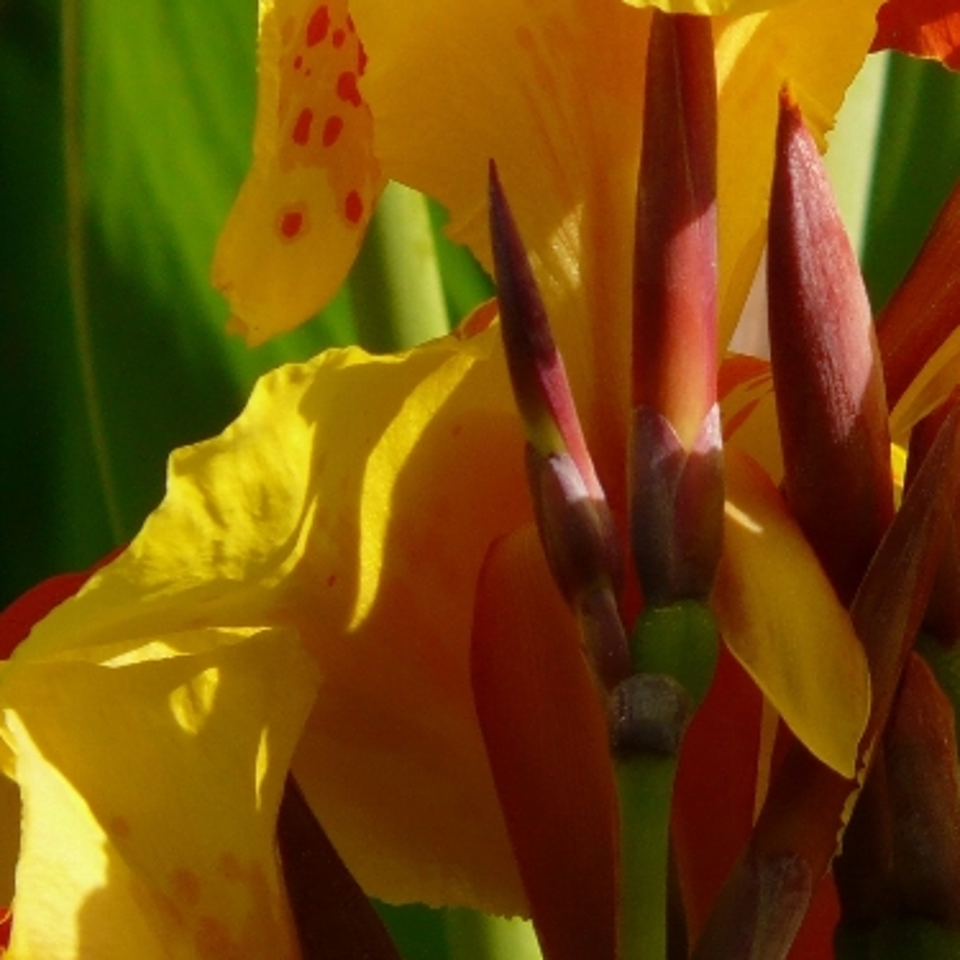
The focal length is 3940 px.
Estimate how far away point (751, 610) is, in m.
0.316
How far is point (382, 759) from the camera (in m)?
0.349
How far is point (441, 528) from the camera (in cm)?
34.3
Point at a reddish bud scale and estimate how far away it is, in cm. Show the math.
Location: (823, 367)
Opposite edges: (787, 96), (853, 592)
Size in the image = √((853 - 787)² + (592 - 96)²) = 500 px
Physical size ≈ 4.1 cm
Distance from the camera = focal length · physical size / size in the image = 3940 · 4.1 / 500 = 32.3 cm
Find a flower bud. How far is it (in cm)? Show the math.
Location: (674, 326)
Opposite edges: (669, 602), (679, 19)
Size in the image = √((679 - 669)² + (602 - 19)²) = 583 px
Physical size ≈ 4.8 cm
Distance from the camera = focal length · physical size / size in the image = 3940 · 4.8 / 583 = 32.4 cm
